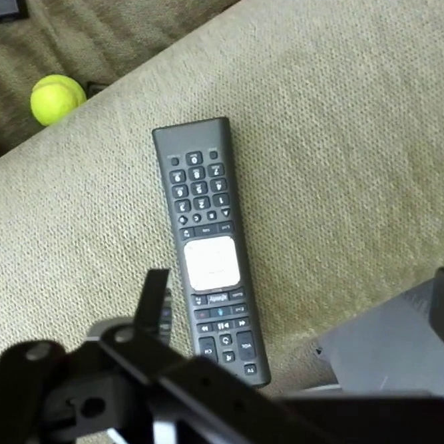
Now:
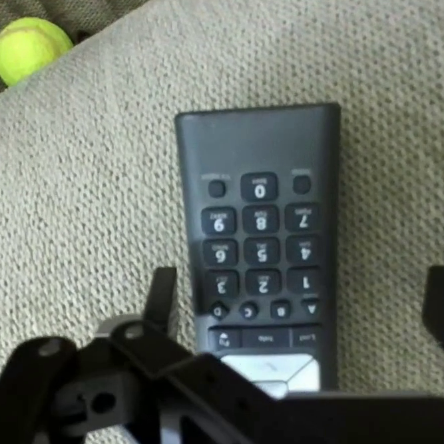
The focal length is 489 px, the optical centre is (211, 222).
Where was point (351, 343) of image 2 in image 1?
[253, 243]
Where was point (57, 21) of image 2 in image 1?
[72, 76]
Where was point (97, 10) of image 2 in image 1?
[100, 66]
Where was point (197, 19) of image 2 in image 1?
[166, 82]
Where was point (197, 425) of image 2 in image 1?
on the gripper
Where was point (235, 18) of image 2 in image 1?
[187, 81]
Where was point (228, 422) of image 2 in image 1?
on the gripper
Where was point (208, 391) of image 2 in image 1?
on the gripper
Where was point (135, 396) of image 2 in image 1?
on the gripper
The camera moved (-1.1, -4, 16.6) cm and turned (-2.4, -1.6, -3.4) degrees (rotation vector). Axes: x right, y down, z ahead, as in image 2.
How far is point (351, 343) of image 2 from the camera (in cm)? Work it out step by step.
Match in image 1: (253, 243)
Lens distortion: small
With the camera's turn undone = (253, 243) rotated by (2.4, 1.6, 3.4) degrees = (266, 225)
Parallax in y = 225 - 343 = -118 px
Pixels from centre = 225 - 222 = 3 px
Depth = (focal length * move down - pixels from centre * move ahead) / parallax = (489 * (-4) - 3 * 16.6) / (-118) = (-1956 - 49.8) / (-118) = -2005.8 / (-118) = 17.0 cm
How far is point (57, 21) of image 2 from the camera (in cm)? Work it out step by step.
Match in image 1: (72, 76)
Lens distortion: small
With the camera's turn undone = (72, 76) rotated by (2.4, 1.6, 3.4) degrees = (94, 47)
Parallax in x = 94 - 57 = 37 px
Pixels from centre = 94 - 211 = -117 px
Depth = (focal length * move right - pixels from centre * move ahead) / parallax = (489 * (-1.1) - (-117) * 16.6) / 37 = (-537.9 - (-1942.2)) / 37 = 1404.3 / 37 = 38.0 cm
